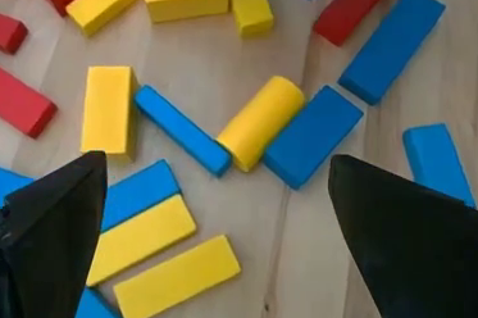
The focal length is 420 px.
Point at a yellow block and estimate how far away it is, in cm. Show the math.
Position in the image: (204, 267)
Edges: (119, 307), (232, 252)
Apparent span = sqrt((232 - 119)^2 + (307 - 252)^2) = 126 px
Actual span ≈ 7.5 cm
Depth = focal length * actual span / apparent span = 420 * 7.5 / 126 = 25.0 cm
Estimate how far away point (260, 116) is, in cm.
26.5
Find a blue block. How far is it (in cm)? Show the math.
Position in the image: (377, 64)
Edges: (374, 32), (409, 58)
Apparent span = sqrt((409 - 374)^2 + (58 - 32)^2) = 44 px
Actual span ≈ 2.9 cm
Depth = focal length * actual span / apparent span = 420 * 2.9 / 44 = 27.7 cm
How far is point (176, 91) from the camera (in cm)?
30.5
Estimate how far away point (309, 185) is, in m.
0.28
